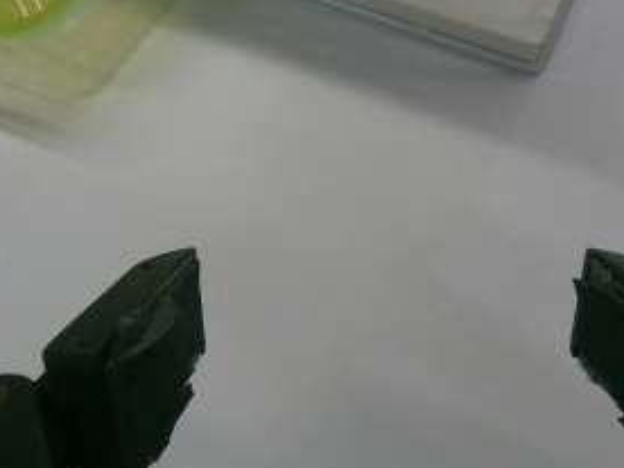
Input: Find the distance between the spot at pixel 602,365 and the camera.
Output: Roughly 83 mm.
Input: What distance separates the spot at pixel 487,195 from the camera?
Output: Roughly 196 mm.
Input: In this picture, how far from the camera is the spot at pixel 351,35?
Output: Roughly 243 mm.
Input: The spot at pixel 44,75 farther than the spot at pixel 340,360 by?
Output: Roughly 76 mm.
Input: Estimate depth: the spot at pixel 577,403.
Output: Roughly 159 mm.
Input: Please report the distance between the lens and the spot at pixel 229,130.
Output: Roughly 224 mm.
